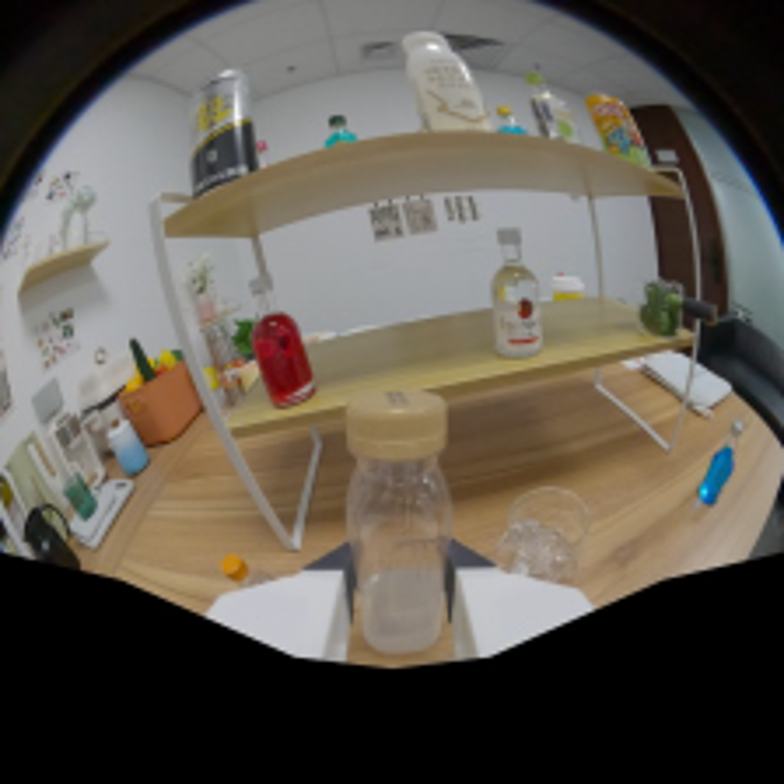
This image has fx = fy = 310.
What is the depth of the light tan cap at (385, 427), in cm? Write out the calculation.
True size ≈ 3.0 cm
Endpoints: (348, 427), (446, 427)
Size in pixels = 446 − 348 = 98 px
Depth = focal length × true size / size in pixels = 310 × 3.0 / 98 = 9.5 cm
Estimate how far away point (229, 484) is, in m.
0.40
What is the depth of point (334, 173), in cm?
16.5
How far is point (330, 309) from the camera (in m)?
1.97
